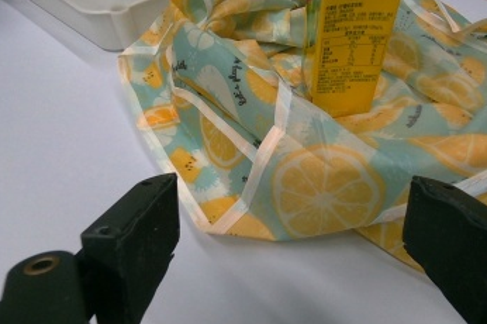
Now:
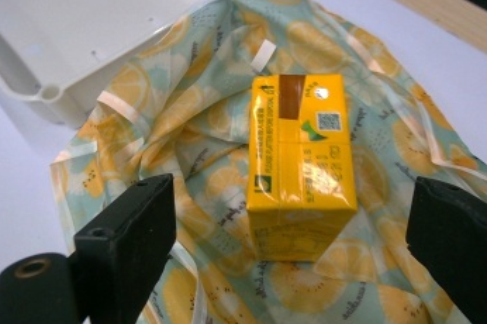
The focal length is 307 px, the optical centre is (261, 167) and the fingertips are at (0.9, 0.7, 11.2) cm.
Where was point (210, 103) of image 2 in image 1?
[256, 8]
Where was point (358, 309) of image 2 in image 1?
[419, 119]
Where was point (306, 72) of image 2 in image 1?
out of view
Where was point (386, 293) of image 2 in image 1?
[442, 107]
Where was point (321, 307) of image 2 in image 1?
[384, 124]
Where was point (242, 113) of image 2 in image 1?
[282, 19]
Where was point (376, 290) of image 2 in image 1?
[432, 106]
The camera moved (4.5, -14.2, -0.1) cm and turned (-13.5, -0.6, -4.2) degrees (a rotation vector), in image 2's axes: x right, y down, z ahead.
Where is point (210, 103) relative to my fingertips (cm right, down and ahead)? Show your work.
In image 1: (256, 8)
Lens distortion: small
With the camera's turn undone = (256, 8) rotated by (13.5, 0.6, 4.2) degrees = (275, -99)
Shift in y = -99 − 103 = -202 px
Pixels from centre = -99 − 167 = -266 px
Depth = (focal length × move down − pixels from centre × move ahead) ÷ shift = (307 × (-14.2) − (-266) × (-0.1)) ÷ (-202) = (-4359.4 − 26.6) ÷ (-202) = -4386 ÷ (-202) = 21.7 cm
Right of the camera = (x − centre x) × depth ÷ focal length = (210 − 261) × 21.7 ÷ 307 = -3.6 cm
Down from the camera = (y − centre y) × depth ÷ focal length = (103 − 167) × 21.7 ÷ 307 = -4.5 cm
From the fingertips = (right, down, depth) − fingertips = (-3.6, -4.5, 21.7) − (0.9, 0.7, 11.2) = (-4.5, -5.2, 10.5) cm
Between the fingers? no
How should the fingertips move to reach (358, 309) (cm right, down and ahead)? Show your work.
In image 1: (419, 119)
Lens distortion: small
With the camera's turn undone = (419, 119) rotated by (13.5, 0.6, 4.2) degrees = (439, 53)
Shift in y = 53 − 309 = -256 px
Pixels from centre = 53 − 167 = -114 px
Depth = (focal length × move down − pixels from centre × move ahead) ÷ shift = (307 × (-14.2) − (-114) × (-0.1)) ÷ (-256) = (-4359.4 − 11.4) ÷ (-256) = -4370.8 ÷ (-256) = 17.1 cm
Right of the camera = (x − centre x) × depth ÷ focal length = (358 − 261) × 17.1 ÷ 307 = 5.4 cm
Down from the camera = (y − centre y) × depth ÷ focal length = (309 − 167) × 17.1 ÷ 307 = 7.9 cm
From the fingertips = (right, down, depth) − fingertips = (5.4, 7.9, 17.1) − (0.9, 0.7, 11.2) = (4.5, 7.2, 5.9) cm
Between the fingers? no
